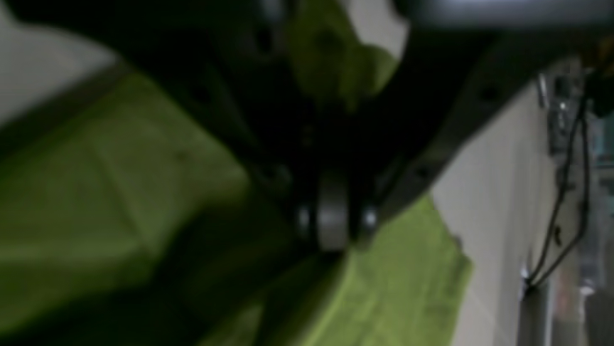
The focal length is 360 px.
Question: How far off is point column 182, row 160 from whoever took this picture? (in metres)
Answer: Point column 182, row 160 sits 0.118 metres from the camera.

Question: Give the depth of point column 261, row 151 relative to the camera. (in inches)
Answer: Measured from the camera, point column 261, row 151 is 3.2 inches away.

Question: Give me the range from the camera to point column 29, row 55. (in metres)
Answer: The distance between the lens and point column 29, row 55 is 0.097 metres.

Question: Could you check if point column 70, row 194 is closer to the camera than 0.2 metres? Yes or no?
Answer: yes

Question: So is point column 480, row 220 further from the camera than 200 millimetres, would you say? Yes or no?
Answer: yes

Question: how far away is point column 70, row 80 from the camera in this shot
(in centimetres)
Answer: Seen from the camera, point column 70, row 80 lies at a depth of 10.2 centimetres.

